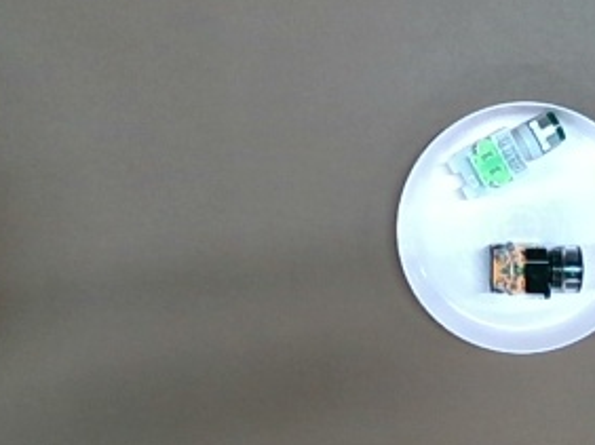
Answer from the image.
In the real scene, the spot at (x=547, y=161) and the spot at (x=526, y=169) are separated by 3.4 cm, point to point.
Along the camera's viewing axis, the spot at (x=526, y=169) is 56.0 cm out.
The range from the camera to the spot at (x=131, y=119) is 62.7 cm.
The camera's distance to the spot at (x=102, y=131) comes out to 63.1 cm.
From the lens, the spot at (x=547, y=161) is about 58.3 cm away.
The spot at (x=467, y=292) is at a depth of 60.2 cm.
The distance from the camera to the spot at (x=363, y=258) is 61.3 cm.
